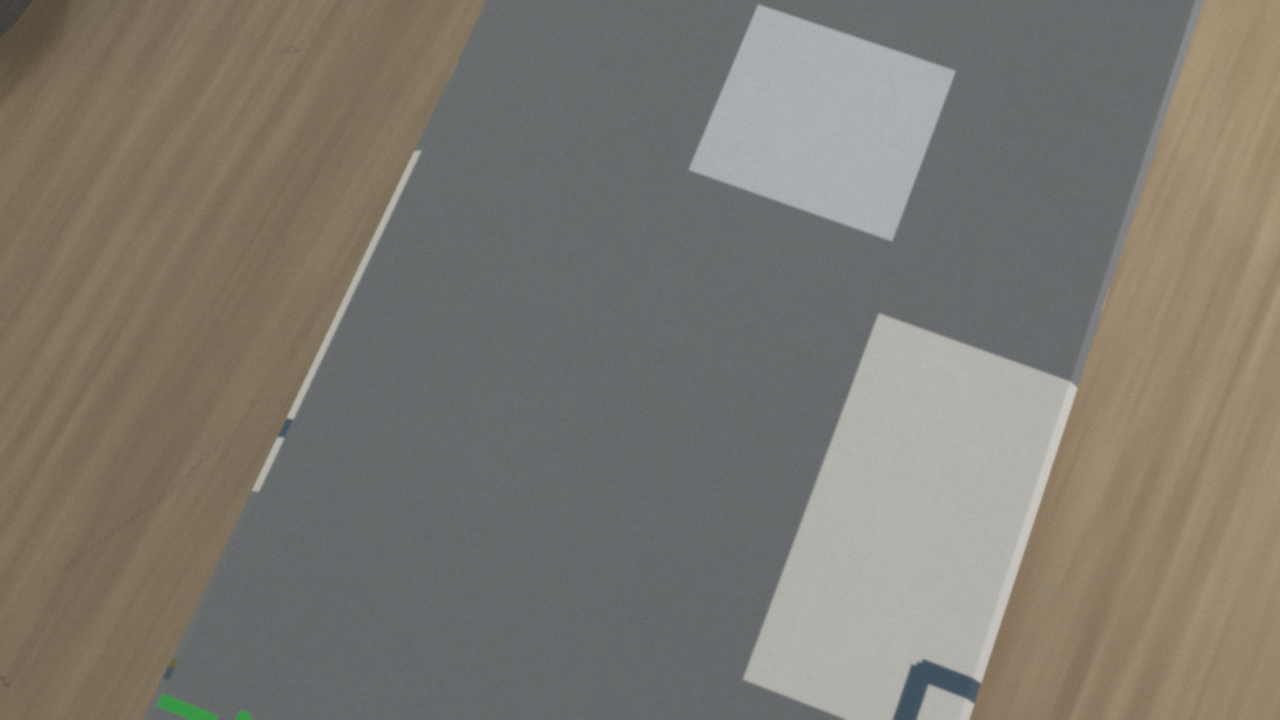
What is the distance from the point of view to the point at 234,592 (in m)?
0.139

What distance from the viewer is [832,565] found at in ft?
0.457

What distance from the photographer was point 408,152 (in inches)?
16.04

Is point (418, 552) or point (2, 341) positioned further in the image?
point (2, 341)

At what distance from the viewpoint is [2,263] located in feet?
1.309

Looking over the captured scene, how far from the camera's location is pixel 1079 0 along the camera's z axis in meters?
0.156

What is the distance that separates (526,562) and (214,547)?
0.252 m

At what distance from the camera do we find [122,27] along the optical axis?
1.374ft

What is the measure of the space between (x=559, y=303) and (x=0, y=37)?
1.032 ft

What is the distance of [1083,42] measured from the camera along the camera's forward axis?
155 mm

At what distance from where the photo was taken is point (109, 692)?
367 millimetres

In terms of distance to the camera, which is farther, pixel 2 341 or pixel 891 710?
pixel 2 341

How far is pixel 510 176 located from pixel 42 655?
10.15 inches

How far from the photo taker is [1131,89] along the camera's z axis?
6.03 inches

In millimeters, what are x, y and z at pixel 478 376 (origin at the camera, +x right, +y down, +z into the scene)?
(-13, 1, 145)

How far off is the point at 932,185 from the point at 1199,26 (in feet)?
0.964

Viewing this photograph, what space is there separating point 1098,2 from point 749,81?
0.032 metres

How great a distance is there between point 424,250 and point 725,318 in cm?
2.6

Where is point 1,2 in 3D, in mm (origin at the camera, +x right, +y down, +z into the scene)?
(-147, -82, 410)

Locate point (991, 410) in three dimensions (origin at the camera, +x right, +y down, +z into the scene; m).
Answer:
(0.028, 0.004, 0.144)
